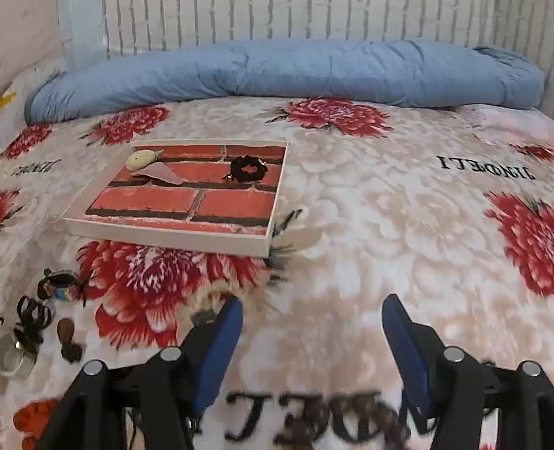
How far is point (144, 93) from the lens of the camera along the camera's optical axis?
76.5 centimetres

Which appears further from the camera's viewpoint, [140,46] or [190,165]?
[140,46]

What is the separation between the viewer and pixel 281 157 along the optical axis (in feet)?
1.629

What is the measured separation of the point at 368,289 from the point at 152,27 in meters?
1.362

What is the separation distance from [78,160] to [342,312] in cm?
66.5

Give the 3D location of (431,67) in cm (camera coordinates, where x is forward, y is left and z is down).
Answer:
(64.6, -43.7, -46.7)

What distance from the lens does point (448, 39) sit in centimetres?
88.7

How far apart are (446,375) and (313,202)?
345mm

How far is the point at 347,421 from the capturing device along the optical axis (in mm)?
186

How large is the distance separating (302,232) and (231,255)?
3.67 inches

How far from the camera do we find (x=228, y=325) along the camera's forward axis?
0.340ft

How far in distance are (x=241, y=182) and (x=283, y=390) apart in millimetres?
314

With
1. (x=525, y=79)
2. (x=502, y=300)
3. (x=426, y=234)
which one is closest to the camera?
(x=502, y=300)

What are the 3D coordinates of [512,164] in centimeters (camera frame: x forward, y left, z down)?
(49.1, -55.4, -14.7)

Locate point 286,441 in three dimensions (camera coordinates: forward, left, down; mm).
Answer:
(178, -2, 173)

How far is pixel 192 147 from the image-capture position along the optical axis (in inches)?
20.00

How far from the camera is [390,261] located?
308 mm

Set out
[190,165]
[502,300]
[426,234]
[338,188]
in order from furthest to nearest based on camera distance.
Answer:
[190,165] → [338,188] → [426,234] → [502,300]

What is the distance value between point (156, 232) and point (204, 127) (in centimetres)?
37.4

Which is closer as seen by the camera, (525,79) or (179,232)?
(179,232)

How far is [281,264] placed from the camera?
1.059 ft

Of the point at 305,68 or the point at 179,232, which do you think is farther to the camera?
the point at 305,68

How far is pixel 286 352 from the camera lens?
0.242 metres
